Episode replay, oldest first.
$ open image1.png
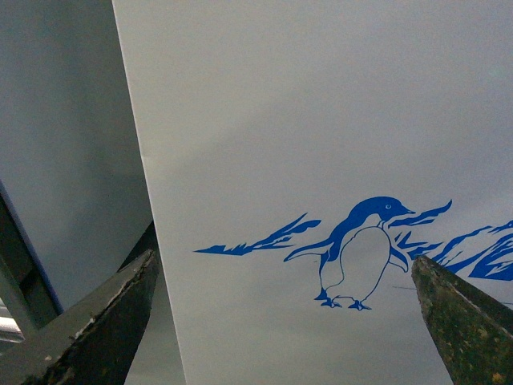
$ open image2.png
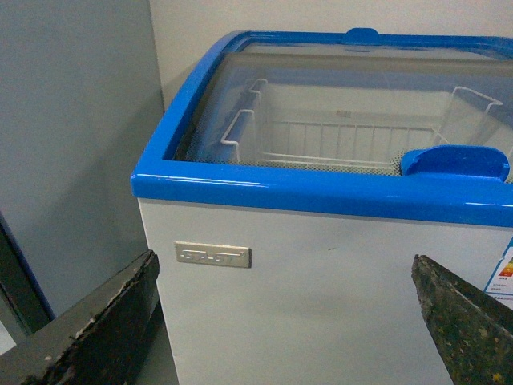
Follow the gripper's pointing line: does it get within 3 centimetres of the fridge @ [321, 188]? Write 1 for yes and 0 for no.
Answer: 0
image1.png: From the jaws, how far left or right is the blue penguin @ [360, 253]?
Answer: right by 7.8 centimetres
